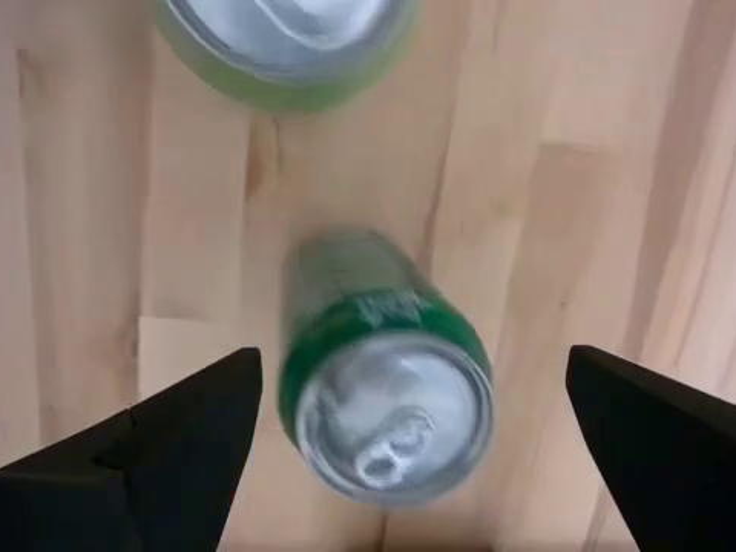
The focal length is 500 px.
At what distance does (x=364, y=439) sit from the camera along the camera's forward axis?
12.7 centimetres

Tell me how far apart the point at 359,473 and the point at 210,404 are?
0.062 metres

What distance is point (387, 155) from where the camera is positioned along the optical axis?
0.232 meters

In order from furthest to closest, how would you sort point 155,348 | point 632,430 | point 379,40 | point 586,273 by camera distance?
1. point 586,273
2. point 155,348
3. point 379,40
4. point 632,430

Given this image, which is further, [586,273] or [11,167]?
[586,273]

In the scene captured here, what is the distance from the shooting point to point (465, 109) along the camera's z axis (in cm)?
23.2

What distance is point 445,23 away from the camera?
220 mm

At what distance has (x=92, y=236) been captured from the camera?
0.220m

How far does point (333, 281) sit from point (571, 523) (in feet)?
0.871

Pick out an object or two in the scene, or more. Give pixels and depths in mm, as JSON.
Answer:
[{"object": "dark green can", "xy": [385, 382], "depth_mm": 124}]

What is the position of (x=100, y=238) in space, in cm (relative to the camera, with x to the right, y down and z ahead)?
(-11.9, -1.7, 22.1)

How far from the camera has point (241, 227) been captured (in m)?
0.231

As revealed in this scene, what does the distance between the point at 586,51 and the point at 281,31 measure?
0.622ft

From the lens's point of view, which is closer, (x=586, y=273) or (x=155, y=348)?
(x=155, y=348)

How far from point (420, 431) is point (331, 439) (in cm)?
2.3

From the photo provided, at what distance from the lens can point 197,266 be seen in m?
0.232

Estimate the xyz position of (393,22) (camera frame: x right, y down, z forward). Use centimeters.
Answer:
(0.6, -5.9, 11.4)

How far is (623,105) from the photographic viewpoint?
245 millimetres
